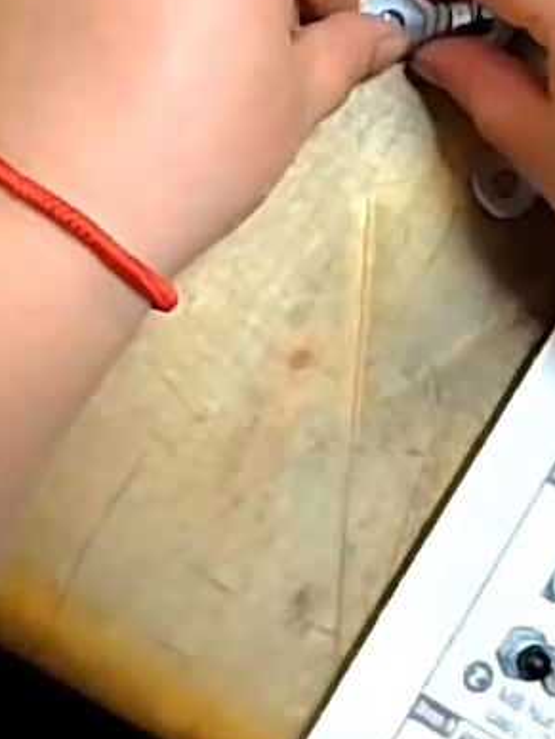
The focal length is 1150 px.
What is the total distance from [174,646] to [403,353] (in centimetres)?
10.4

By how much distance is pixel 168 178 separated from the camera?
0.241m

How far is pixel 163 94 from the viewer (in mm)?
238

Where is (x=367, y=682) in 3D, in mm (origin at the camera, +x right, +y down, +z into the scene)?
(24, 85, 333)

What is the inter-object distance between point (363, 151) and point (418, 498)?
10.0 cm

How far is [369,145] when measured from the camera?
325 mm

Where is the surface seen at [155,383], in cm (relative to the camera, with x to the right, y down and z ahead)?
(-3.4, 0.4, 31.9)

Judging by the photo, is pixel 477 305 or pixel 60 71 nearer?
pixel 60 71

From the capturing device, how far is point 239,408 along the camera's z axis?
325mm

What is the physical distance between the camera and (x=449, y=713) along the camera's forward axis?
341mm

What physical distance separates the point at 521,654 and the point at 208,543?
0.091 meters

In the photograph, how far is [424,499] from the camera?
13.34 inches

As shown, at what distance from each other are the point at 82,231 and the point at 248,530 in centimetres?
12.4

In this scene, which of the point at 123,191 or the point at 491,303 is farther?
the point at 491,303

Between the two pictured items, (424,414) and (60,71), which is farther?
(424,414)

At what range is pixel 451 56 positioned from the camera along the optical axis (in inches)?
11.84

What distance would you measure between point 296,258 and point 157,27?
0.329 ft

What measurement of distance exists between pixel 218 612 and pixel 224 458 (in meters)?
0.043

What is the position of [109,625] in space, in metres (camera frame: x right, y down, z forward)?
(-0.046, 0.070, 0.325)

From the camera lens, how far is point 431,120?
328mm

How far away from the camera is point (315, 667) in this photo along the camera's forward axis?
33.8cm
